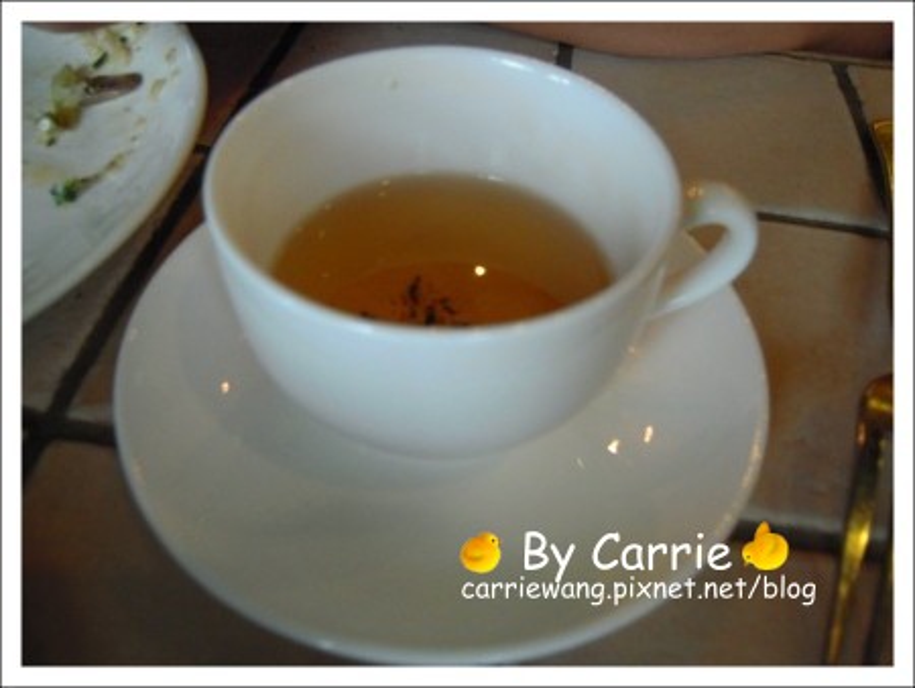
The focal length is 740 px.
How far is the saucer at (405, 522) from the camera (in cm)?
18.7
